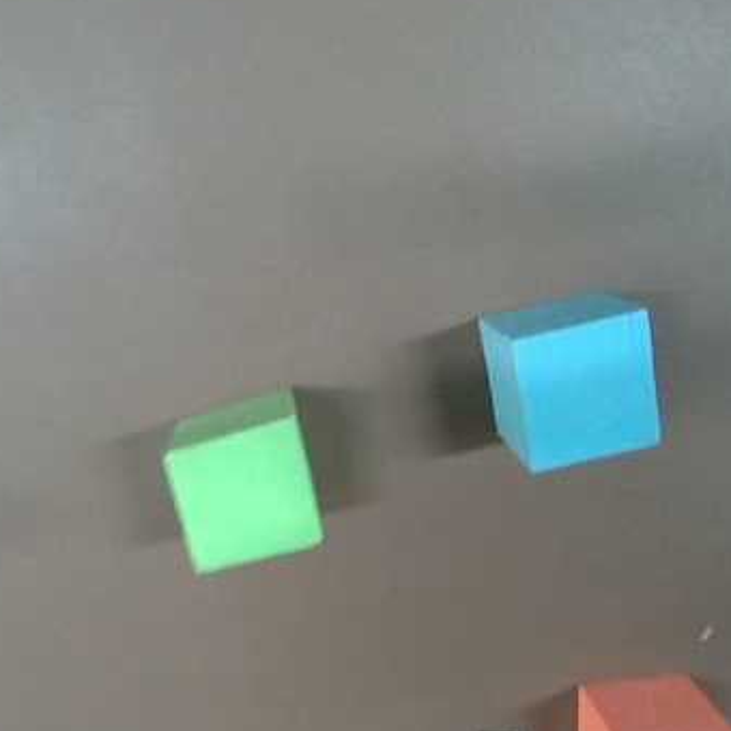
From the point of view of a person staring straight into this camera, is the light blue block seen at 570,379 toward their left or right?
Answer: Left
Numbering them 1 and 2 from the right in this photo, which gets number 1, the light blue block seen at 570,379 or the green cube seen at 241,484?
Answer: The light blue block
